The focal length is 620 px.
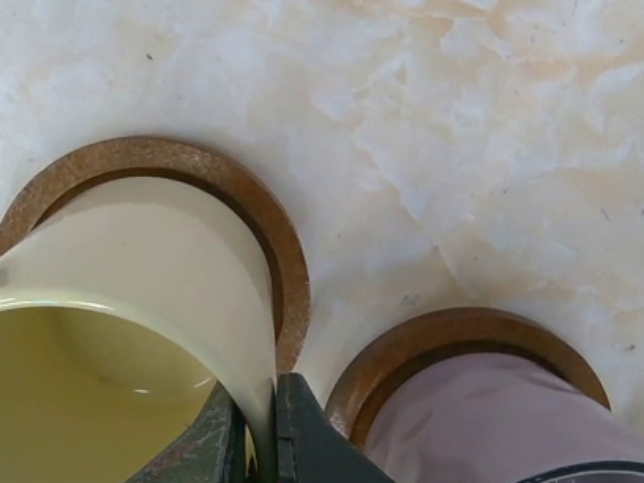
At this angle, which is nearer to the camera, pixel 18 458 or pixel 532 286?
pixel 18 458

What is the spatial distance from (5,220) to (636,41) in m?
0.22

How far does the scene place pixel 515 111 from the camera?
0.22 m

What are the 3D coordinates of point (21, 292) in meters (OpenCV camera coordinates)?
(-0.052, 0.009, 0.104)

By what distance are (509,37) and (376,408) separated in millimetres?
132

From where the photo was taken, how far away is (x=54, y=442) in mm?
158

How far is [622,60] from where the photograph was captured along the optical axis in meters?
0.22

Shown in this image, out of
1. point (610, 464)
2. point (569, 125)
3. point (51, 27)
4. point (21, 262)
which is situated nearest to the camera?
point (21, 262)

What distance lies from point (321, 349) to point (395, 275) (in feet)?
0.12

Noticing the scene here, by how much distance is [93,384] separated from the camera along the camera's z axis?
0.597 feet

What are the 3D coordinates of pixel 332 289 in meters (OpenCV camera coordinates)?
(0.003, 0.018, 0.222)

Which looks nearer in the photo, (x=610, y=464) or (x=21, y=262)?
(x=21, y=262)

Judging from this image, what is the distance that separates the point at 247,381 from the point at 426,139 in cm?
13.0

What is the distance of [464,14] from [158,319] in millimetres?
154

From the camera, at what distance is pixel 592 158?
0.22 meters

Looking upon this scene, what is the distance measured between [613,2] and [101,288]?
0.623 ft

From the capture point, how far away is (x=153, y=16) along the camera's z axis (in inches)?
7.89

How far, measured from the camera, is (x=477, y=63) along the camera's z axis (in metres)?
0.21

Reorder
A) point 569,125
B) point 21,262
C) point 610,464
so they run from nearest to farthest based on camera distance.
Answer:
point 21,262, point 610,464, point 569,125

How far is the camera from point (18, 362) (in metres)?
0.16

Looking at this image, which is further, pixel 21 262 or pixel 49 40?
pixel 49 40

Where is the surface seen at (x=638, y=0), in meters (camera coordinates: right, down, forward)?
(0.103, -0.078, 0.213)

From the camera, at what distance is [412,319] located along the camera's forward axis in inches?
8.86
